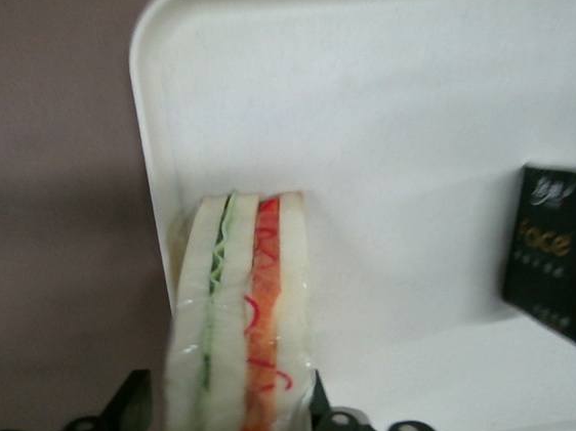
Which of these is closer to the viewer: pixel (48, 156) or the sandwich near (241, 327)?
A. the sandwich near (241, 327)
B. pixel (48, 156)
A. the sandwich near (241, 327)
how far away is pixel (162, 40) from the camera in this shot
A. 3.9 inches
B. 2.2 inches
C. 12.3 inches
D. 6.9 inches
D. 6.9 inches
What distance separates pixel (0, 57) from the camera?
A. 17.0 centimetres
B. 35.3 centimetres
A. 17.0 centimetres
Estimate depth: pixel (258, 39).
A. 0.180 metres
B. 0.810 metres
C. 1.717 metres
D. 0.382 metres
A. 0.180 metres
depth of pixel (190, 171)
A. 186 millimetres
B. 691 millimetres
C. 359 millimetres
A. 186 millimetres
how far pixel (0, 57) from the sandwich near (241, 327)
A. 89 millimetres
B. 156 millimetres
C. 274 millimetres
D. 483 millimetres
B. 156 millimetres
